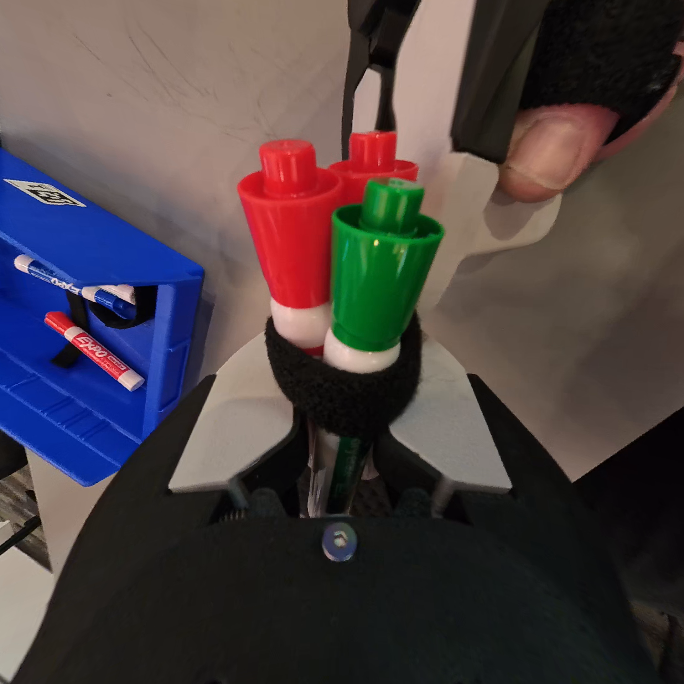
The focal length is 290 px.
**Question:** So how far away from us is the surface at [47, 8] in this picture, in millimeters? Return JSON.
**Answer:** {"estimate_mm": 203}

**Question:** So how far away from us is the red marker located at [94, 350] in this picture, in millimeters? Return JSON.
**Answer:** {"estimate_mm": 314}

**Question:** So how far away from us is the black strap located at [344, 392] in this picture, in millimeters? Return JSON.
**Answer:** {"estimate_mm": 63}

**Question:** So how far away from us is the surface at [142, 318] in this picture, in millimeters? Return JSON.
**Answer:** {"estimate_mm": 277}

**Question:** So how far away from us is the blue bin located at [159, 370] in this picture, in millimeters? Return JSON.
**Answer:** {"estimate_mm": 242}

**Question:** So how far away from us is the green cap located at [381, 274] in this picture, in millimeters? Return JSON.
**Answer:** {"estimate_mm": 46}

